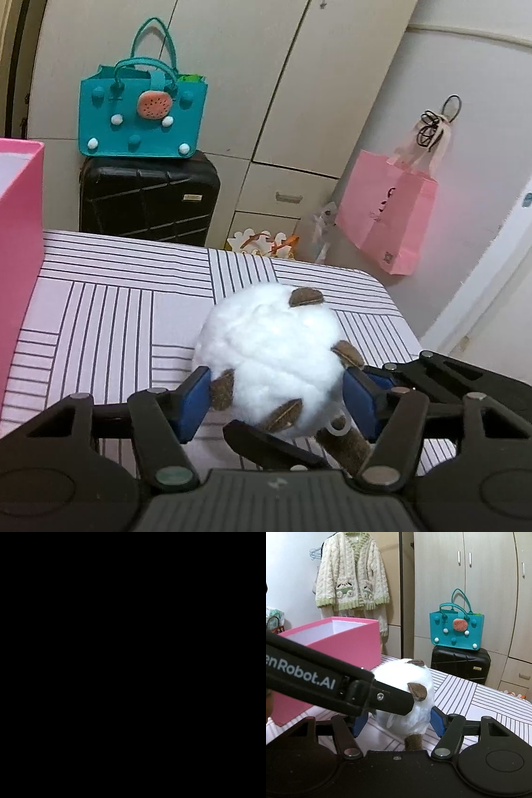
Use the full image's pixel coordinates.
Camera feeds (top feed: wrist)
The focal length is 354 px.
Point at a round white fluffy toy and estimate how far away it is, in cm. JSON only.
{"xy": [271, 350], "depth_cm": 14.9}
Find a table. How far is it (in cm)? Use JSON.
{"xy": [120, 302], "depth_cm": 27.1}
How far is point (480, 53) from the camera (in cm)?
64.6
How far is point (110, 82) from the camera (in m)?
0.613
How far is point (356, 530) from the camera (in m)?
0.043
